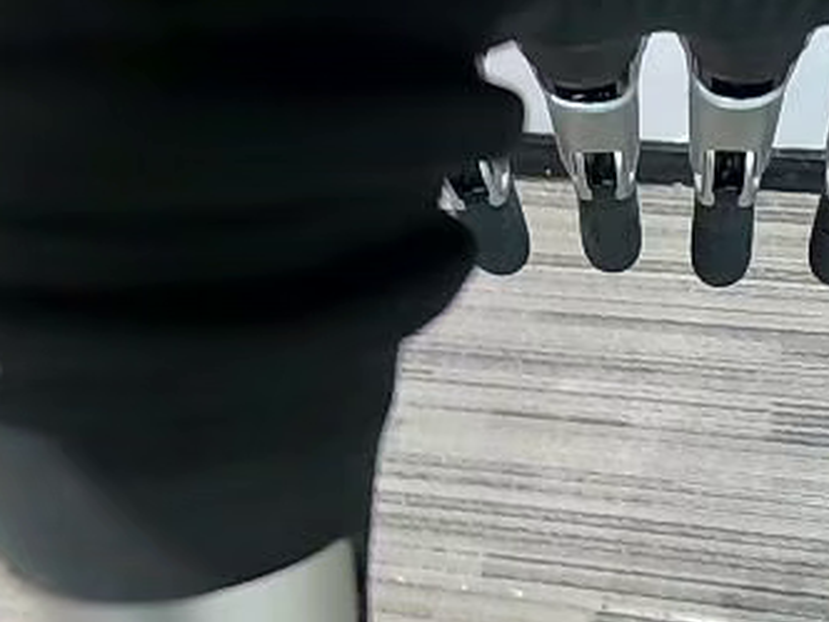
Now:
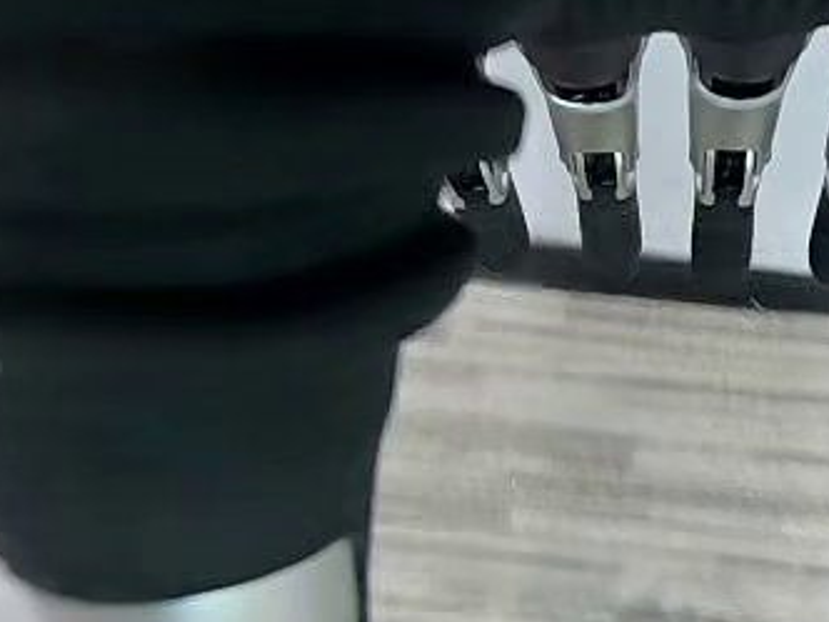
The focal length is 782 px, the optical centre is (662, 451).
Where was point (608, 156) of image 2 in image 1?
on the gripper
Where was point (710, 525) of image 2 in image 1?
[489, 376]
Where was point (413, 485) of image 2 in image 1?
hidden
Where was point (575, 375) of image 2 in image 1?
hidden
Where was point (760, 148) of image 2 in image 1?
on the gripper
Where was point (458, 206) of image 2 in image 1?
on the gripper
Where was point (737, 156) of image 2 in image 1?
on the gripper
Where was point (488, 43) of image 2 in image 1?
on the gripper
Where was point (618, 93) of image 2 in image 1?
on the gripper
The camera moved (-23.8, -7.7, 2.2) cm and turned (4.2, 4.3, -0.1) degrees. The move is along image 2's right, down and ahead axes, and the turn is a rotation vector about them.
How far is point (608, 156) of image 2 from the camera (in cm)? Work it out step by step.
In image 1: it moves with the camera, so can't triangulate
Depth by eye ≈ 15.5 cm
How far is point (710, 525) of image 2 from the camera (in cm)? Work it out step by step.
In image 1: (489, 376)
Lens distortion: small
With the camera's turn undone = (489, 376) rotated by (-4.2, -4.3, 0.1) degrees = (427, 432)
Disparity in x = 427 - 710 = -283 px
Pixels from centre = 427 - 662 = -235 px
Depth = (focal length × move right - pixels from centre × move ahead) / disparity = (782 × (-23.8) - (-235) × 2.2) / (-283) = (-18611.6 - (-517)) / (-283) = -18094.6 / (-283) = 63.9 cm
